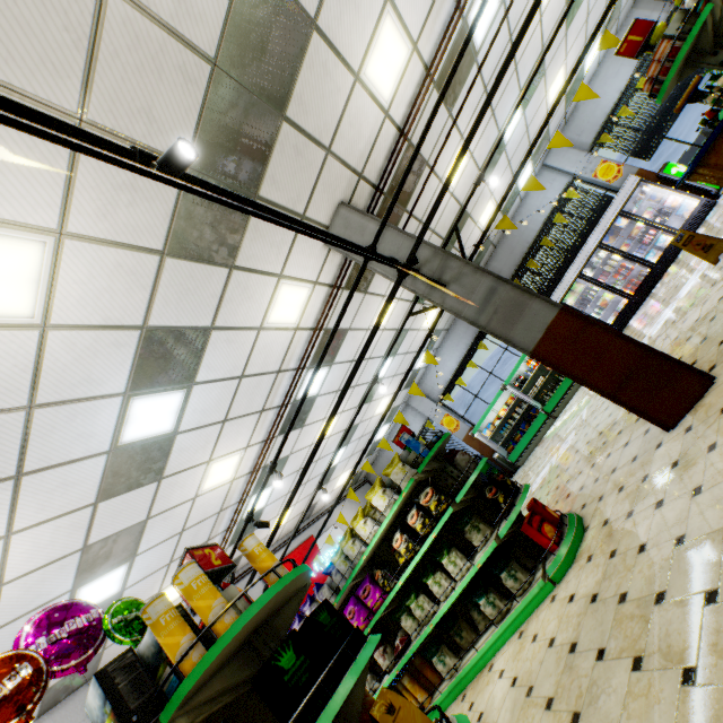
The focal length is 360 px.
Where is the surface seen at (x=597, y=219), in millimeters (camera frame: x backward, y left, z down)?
(-12039, -7844, -4722)

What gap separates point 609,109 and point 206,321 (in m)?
14.5

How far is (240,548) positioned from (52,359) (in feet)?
8.70

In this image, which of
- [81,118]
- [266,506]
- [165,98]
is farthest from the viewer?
[266,506]

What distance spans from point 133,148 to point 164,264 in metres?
2.40

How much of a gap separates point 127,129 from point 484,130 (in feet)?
24.5

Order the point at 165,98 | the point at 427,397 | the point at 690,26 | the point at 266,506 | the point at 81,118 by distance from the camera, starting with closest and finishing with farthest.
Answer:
the point at 81,118, the point at 165,98, the point at 690,26, the point at 266,506, the point at 427,397

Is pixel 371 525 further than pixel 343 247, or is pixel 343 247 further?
pixel 371 525

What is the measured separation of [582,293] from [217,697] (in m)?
13.7

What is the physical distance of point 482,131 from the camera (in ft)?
25.9

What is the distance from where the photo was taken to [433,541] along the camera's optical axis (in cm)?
529

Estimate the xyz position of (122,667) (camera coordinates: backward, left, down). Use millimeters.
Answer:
(-2053, 1357, 1735)

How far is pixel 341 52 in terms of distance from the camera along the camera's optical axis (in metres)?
4.14

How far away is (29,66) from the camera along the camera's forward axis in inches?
93.9

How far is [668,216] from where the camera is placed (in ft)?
35.1

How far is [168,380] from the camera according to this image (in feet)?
15.5

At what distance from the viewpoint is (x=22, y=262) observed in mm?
2896

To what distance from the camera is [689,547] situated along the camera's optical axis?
2432 mm

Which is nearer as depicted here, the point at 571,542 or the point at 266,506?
the point at 571,542

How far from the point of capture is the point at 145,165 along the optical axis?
170 cm

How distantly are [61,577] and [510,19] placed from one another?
11.5 meters

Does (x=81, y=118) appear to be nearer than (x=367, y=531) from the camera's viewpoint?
Yes

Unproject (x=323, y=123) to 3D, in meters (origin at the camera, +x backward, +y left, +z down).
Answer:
(-4.48, 0.47, -2.94)
